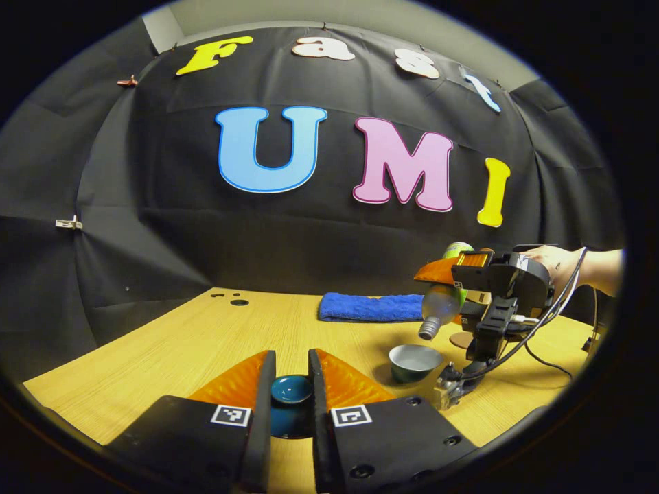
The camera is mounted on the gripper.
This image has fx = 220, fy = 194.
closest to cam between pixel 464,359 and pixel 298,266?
Pixel 464,359.
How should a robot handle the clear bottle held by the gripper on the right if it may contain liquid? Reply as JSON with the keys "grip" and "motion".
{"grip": "firm enough not to slip, but without crushing it", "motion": "tilt slowly to avoid spilling"}
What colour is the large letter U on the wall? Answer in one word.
Blue
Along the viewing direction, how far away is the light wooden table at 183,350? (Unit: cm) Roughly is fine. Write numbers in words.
Twenty-six centimetres.
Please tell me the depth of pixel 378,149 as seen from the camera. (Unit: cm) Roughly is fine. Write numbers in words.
Sixty-four centimetres.
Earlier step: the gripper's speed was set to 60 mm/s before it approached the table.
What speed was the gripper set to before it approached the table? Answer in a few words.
60 mm/s
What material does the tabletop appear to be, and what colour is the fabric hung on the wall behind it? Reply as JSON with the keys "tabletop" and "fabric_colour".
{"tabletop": "wood", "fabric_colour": "black"}
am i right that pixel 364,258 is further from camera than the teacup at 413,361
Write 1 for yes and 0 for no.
1
